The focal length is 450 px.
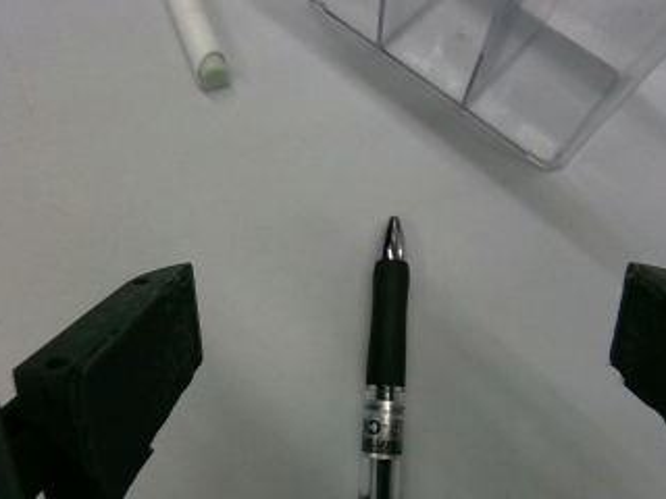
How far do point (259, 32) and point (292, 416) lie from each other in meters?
0.147

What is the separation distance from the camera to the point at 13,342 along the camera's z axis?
0.147 meters

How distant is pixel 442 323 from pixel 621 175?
0.292ft

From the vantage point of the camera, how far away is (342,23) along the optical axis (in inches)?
7.29

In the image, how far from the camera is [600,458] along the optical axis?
0.130 meters

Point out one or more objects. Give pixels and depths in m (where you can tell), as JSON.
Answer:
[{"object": "clear divided holder", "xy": [535, 71]}, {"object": "pen", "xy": [388, 344], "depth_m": 0.134}, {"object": "white stick", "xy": [196, 36], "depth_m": 0.173}]

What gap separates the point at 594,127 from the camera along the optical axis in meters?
0.166

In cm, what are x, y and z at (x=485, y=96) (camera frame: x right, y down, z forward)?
(6.0, -6.0, 17.2)

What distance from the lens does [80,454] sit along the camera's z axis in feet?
0.201

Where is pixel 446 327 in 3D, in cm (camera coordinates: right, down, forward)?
(3.7, 2.5, 14.4)

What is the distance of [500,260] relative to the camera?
151mm

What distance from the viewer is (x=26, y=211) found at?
0.162m

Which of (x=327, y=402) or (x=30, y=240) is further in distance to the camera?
(x=30, y=240)

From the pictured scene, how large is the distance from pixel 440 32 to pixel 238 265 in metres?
0.125

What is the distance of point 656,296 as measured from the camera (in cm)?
7.4

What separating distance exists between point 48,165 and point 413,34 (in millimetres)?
147

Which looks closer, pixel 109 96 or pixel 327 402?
pixel 327 402

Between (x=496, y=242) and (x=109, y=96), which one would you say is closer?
(x=496, y=242)
